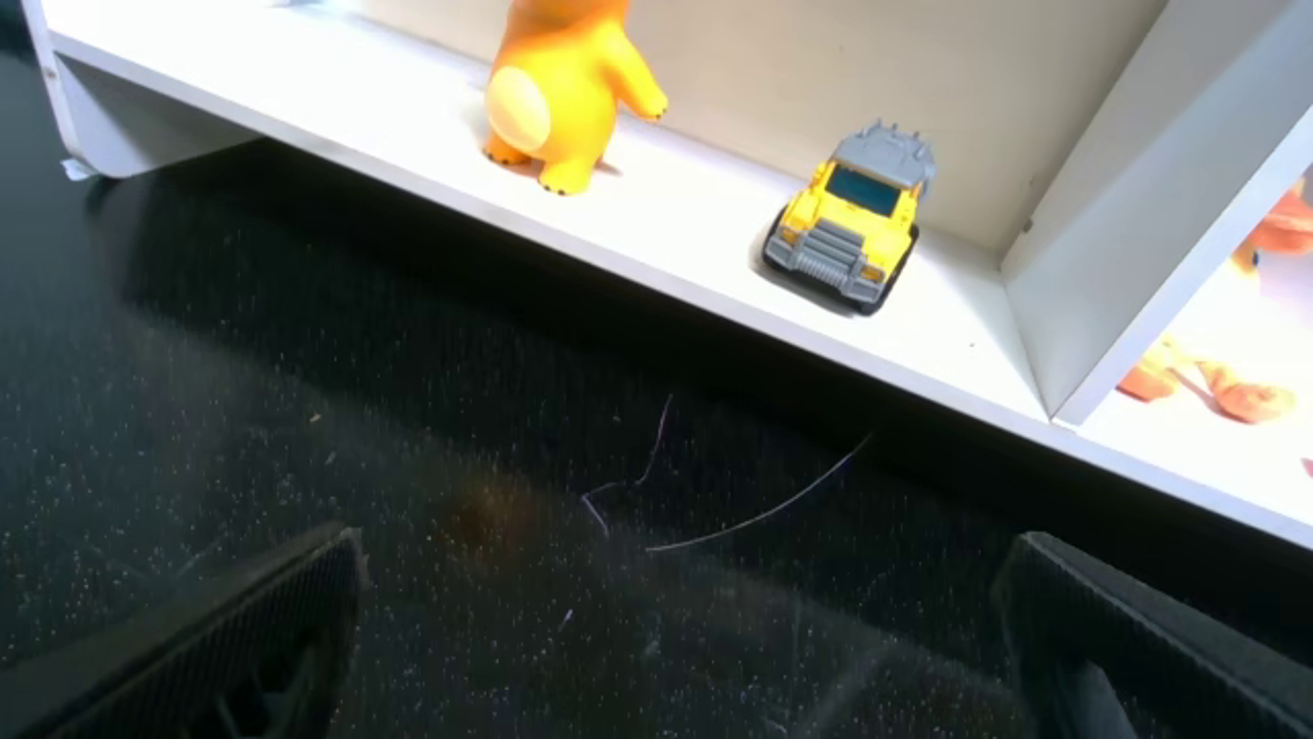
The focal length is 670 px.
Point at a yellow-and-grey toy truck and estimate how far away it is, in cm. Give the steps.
Location: (852, 206)
Endpoints: (811, 182), (916, 239)
Size in the image = sqrt((916 - 811)^2 + (239 - 182)^2) = 119 px
True size ≈ 5.4 cm
Distance from the camera = focal length * true size / size in the image = 670 * 5.4 / 119 = 30.4 cm
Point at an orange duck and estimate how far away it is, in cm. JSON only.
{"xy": [559, 93], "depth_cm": 30.5}
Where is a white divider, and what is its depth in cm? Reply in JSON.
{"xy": [1139, 196], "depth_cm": 28.9}
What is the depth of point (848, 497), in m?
0.352
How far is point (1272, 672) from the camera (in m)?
0.061
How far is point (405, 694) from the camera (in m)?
0.220
